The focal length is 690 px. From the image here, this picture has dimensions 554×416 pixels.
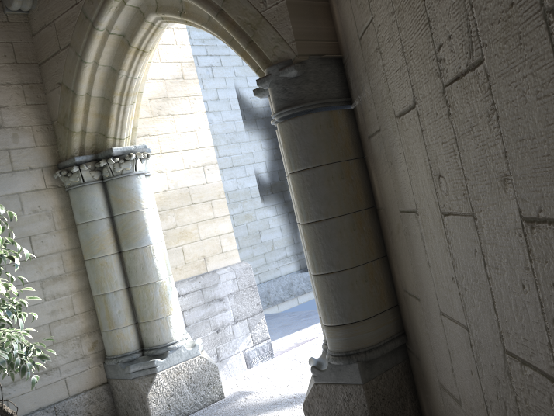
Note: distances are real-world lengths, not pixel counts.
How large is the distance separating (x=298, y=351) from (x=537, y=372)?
13.1 ft

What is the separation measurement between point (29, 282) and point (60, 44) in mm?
1458

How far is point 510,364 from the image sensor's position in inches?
66.5

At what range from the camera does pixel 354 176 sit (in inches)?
121

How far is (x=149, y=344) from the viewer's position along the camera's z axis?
14.2 feet

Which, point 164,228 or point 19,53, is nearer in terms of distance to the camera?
point 19,53

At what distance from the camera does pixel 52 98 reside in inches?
172

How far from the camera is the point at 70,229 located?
440 cm

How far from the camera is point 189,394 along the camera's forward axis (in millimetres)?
4349

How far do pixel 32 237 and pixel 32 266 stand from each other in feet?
0.59

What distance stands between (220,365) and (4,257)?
2.09m

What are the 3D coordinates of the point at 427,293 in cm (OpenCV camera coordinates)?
(54, 31, 246)

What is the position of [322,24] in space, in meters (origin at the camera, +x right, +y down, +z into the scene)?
(0.20, -0.83, 3.10)

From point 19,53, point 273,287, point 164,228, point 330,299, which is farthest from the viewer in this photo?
point 273,287

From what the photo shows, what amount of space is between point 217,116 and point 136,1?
425 centimetres

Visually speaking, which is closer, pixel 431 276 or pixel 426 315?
pixel 431 276

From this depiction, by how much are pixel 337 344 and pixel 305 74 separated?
119cm

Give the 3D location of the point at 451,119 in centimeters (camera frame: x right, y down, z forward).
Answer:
(43, -22, 171)

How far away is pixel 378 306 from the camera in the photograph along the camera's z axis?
10.0ft

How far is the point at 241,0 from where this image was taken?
3121 mm

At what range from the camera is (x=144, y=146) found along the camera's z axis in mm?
4410

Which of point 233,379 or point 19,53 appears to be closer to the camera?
point 19,53

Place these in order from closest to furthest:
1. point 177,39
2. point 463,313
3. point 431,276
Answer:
point 463,313
point 431,276
point 177,39
